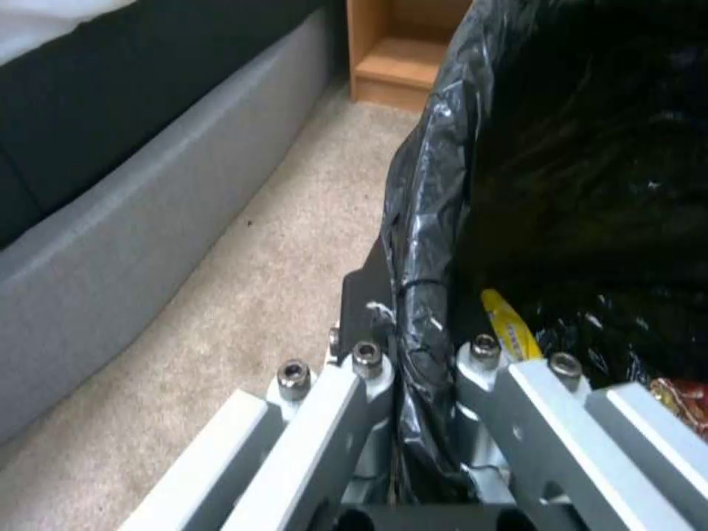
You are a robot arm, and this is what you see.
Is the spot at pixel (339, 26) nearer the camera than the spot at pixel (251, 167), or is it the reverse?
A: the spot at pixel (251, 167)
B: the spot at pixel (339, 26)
A: the spot at pixel (251, 167)

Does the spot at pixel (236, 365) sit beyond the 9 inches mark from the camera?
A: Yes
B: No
A: Yes

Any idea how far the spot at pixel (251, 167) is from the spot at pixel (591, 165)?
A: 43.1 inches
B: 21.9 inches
B: 21.9 inches

